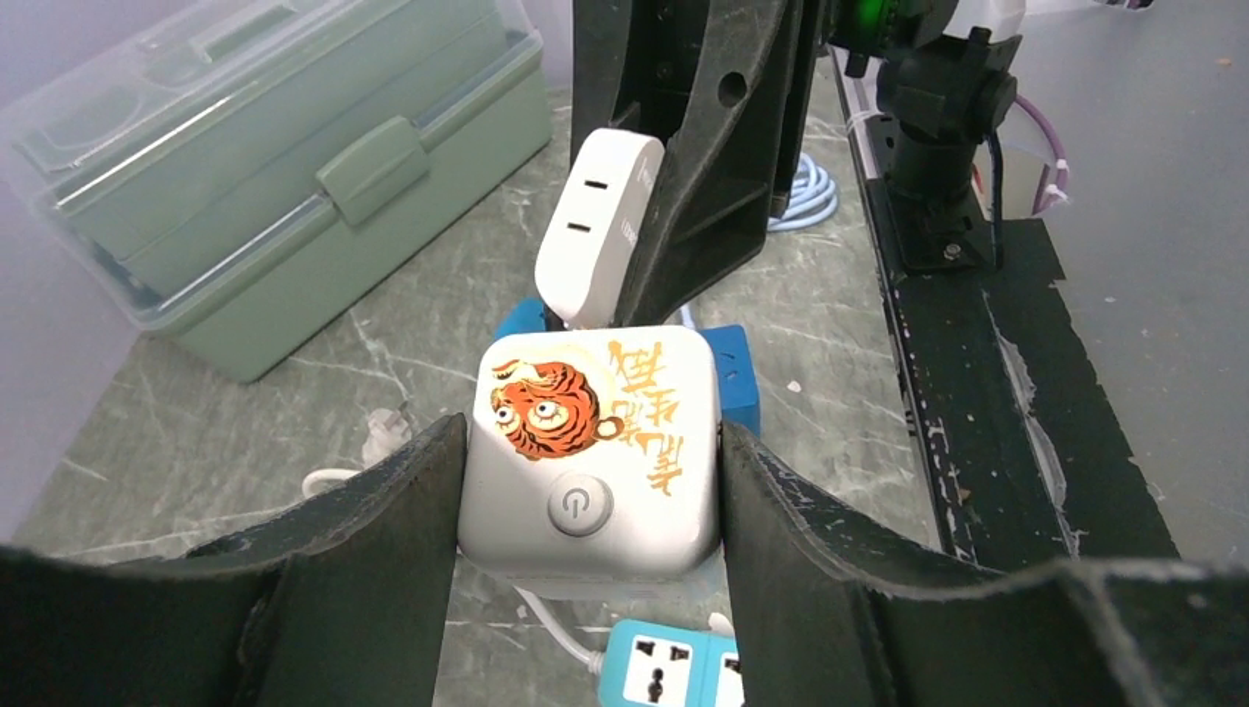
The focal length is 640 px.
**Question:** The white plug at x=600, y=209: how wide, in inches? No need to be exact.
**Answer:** Roughly 1 in.

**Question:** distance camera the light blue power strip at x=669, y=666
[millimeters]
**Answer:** Roughly 347 mm.

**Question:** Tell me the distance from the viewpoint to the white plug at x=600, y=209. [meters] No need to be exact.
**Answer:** Roughly 0.17 m.

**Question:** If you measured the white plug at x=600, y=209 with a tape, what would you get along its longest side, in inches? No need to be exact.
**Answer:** Roughly 2 in.

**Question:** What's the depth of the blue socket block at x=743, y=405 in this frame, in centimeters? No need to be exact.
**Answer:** Roughly 37 cm.

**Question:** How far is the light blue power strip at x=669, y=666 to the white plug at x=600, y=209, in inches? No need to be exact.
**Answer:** Roughly 11 in.

